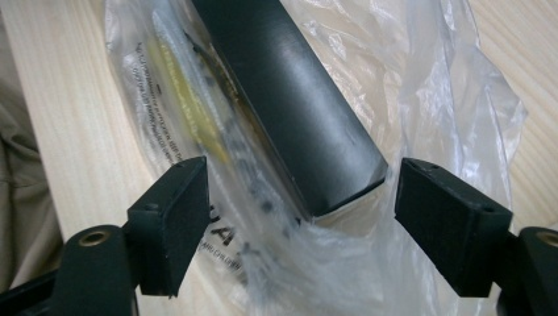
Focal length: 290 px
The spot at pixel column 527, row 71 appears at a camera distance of 23 cm.
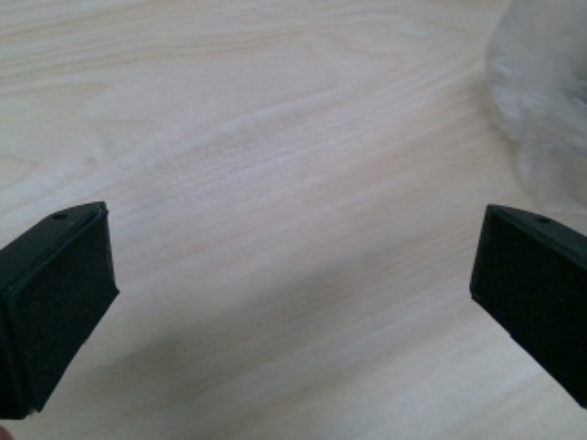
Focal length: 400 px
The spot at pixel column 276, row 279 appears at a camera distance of 13 cm.
